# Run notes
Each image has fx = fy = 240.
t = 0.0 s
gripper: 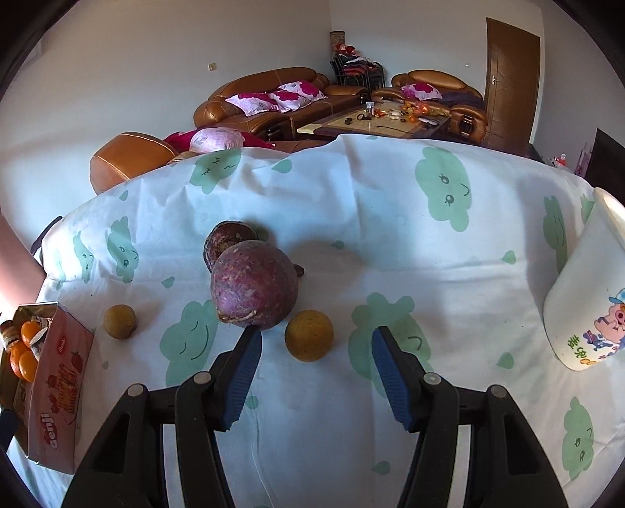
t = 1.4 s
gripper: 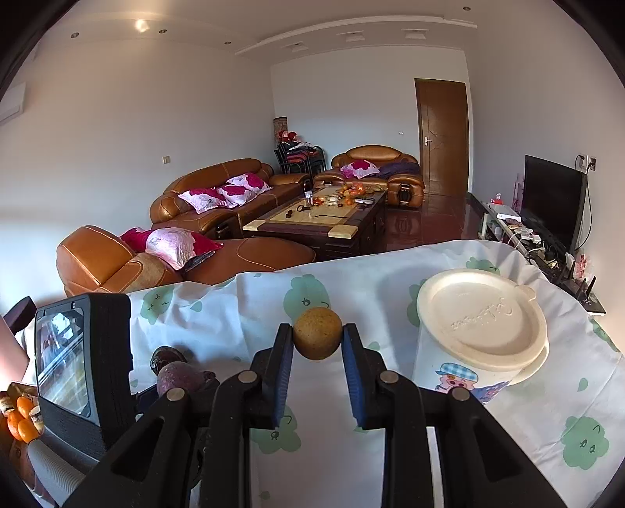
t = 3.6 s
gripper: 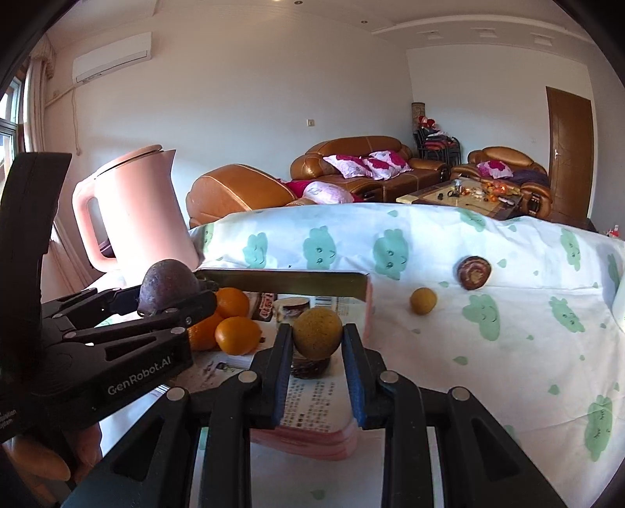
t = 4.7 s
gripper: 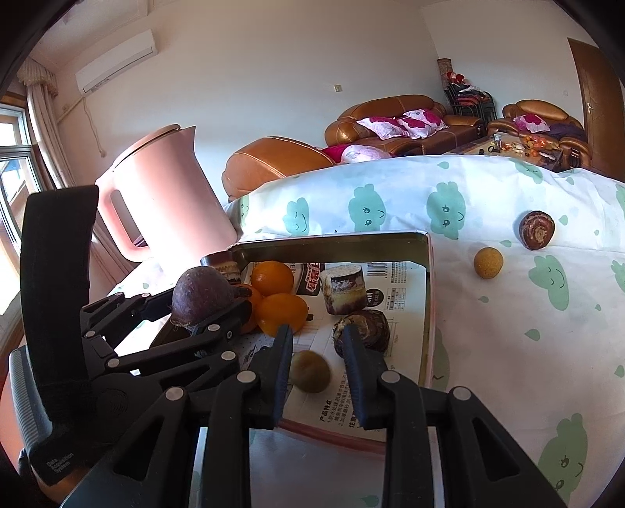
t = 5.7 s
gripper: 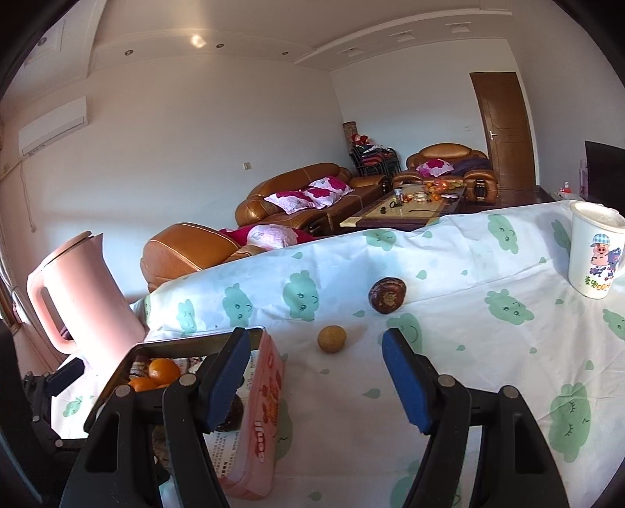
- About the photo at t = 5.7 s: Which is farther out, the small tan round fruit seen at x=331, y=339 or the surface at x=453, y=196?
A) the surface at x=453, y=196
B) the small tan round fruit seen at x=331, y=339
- A
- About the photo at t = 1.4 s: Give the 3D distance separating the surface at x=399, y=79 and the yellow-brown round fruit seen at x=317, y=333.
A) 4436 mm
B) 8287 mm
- A
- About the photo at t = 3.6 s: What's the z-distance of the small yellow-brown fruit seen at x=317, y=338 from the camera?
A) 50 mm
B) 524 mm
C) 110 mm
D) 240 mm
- C
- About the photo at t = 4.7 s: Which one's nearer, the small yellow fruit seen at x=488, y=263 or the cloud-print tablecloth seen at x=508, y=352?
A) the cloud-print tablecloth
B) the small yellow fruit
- A
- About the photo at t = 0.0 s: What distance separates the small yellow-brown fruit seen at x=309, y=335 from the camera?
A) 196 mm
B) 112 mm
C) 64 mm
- B
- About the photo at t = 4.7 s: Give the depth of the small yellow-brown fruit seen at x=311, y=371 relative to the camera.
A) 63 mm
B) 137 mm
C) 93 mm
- B
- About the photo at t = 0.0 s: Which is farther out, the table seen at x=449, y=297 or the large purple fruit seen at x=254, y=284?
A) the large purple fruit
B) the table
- B
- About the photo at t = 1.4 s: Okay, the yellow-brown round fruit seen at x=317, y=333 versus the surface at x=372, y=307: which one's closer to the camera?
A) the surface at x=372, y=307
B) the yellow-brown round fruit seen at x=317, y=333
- B
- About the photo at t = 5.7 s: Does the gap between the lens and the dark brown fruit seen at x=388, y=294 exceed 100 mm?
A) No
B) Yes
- B
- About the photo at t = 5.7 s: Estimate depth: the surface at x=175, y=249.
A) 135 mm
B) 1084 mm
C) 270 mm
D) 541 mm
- B
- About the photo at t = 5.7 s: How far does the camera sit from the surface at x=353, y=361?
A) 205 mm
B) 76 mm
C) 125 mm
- A
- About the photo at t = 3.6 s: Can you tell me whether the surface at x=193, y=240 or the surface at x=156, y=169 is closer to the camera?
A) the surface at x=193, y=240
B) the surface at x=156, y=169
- B
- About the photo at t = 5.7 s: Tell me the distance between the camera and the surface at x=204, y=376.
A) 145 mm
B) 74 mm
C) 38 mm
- B
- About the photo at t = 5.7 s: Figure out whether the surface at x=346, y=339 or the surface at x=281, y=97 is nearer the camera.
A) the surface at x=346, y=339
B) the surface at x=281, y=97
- A
